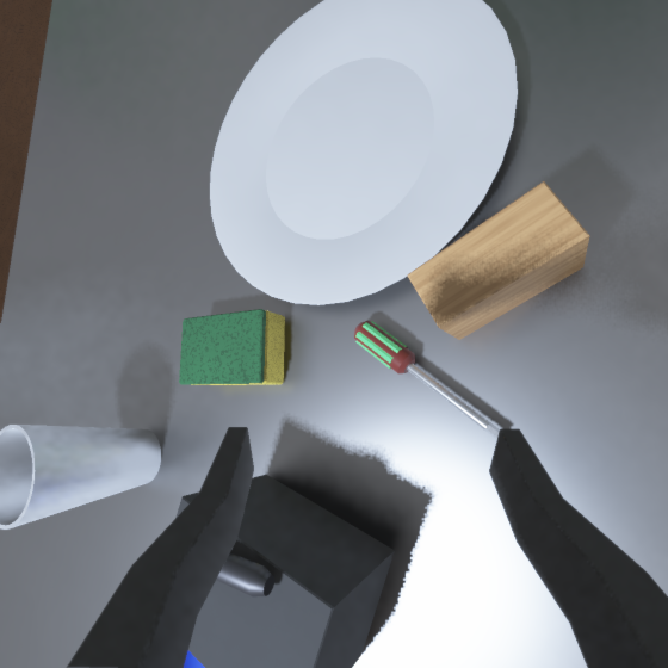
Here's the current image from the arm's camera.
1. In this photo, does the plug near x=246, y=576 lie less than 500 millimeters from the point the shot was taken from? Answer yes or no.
yes
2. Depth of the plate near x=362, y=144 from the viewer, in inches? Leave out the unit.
12.7
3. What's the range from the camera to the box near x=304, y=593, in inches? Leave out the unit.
8.0
